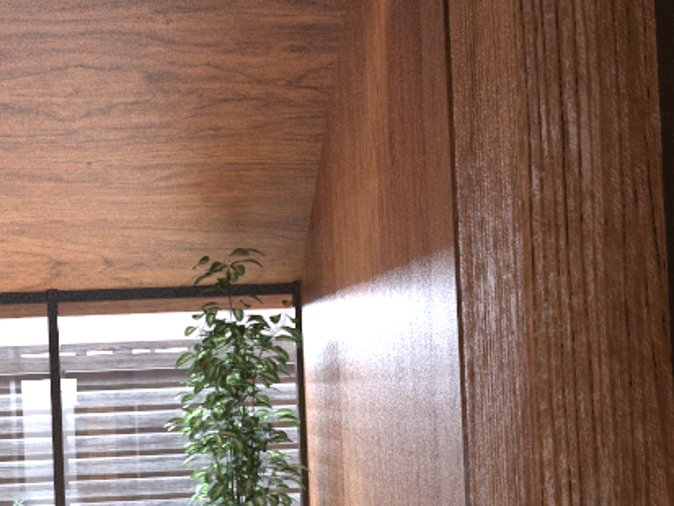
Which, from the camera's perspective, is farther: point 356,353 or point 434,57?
point 356,353

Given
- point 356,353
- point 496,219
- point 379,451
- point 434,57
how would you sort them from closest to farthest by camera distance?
point 496,219
point 434,57
point 379,451
point 356,353

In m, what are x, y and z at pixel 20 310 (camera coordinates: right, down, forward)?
(-1.50, 0.27, 6.74)

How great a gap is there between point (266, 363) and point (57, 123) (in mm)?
1372

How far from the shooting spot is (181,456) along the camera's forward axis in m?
6.81

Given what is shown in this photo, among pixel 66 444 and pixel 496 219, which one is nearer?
pixel 496 219

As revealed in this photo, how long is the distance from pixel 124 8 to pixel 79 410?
2.18m

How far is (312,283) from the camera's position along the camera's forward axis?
6.54 metres

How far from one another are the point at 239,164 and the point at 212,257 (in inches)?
26.4

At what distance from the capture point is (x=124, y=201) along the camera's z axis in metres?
6.29

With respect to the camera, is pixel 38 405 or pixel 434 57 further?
pixel 38 405

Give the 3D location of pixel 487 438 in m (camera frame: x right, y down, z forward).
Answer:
(0.06, 0.08, 0.62)

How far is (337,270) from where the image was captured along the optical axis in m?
5.89

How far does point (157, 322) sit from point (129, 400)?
1.30 feet

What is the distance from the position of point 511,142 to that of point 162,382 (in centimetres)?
635

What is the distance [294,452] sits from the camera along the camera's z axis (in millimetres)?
6896

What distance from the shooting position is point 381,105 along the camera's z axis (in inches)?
194

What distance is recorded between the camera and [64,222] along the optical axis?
250 inches

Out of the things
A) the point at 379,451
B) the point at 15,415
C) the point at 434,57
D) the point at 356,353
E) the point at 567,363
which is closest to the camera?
the point at 567,363

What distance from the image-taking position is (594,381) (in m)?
0.56

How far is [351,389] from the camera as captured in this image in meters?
5.63

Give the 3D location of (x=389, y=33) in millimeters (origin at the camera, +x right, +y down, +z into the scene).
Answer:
(163, -706, 4769)

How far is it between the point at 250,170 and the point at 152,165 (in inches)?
16.7
